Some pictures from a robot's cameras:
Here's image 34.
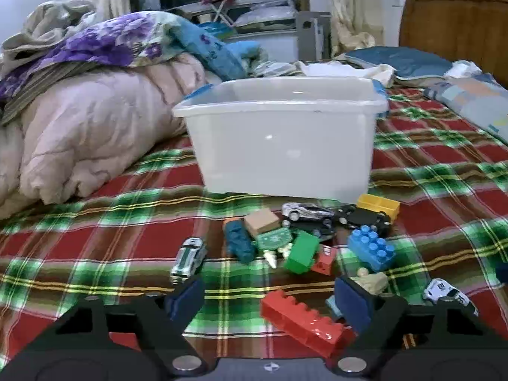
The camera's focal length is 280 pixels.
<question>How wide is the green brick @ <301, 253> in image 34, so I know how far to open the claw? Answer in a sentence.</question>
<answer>From the image, the width of the green brick @ <301, 253> in image 34 is estimated at 2 cm.</answer>
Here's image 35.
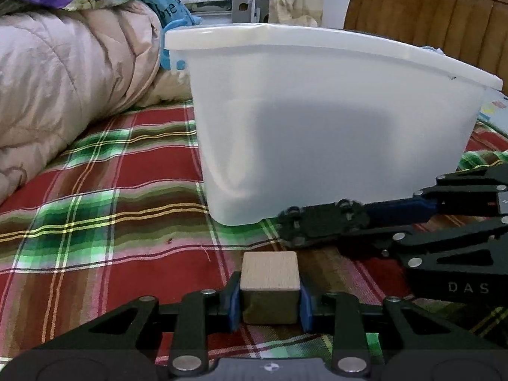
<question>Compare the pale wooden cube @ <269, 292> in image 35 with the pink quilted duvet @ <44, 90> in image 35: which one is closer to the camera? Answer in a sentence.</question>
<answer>Out of the pale wooden cube @ <269, 292> in image 35 and the pink quilted duvet @ <44, 90> in image 35, closest to the camera is the pale wooden cube.</answer>
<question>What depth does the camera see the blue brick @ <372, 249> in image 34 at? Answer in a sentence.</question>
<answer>The blue brick @ <372, 249> in image 34 has a depth from the camera of 26 cm.</answer>
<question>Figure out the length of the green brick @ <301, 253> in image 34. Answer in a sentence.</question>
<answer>Physically, the green brick @ <301, 253> in image 34 is about 4 cm in length.</answer>
